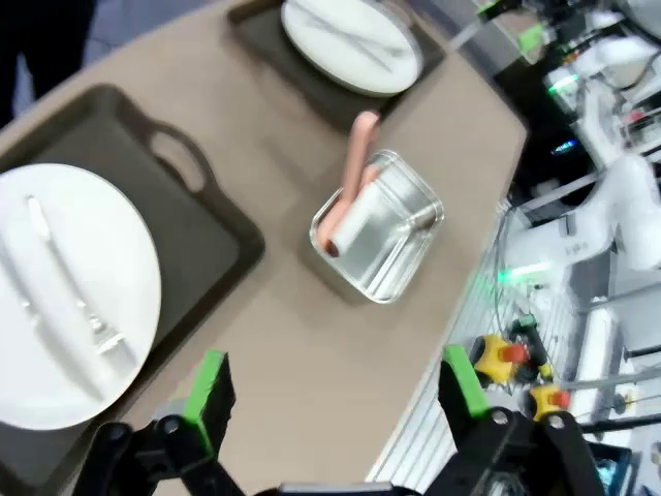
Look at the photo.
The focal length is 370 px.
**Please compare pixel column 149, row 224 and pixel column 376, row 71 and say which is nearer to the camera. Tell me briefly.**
pixel column 149, row 224

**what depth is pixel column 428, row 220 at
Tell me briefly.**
Around 491mm.

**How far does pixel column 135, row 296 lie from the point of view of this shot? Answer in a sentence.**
That's 322mm.

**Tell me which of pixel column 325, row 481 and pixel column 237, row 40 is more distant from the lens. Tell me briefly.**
Farther: pixel column 237, row 40

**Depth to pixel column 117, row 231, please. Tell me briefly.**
About 329mm.

